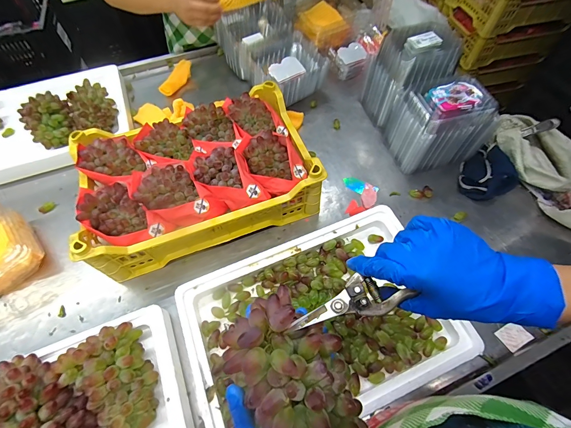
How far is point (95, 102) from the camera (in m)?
0.704
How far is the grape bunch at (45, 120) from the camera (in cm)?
69.8
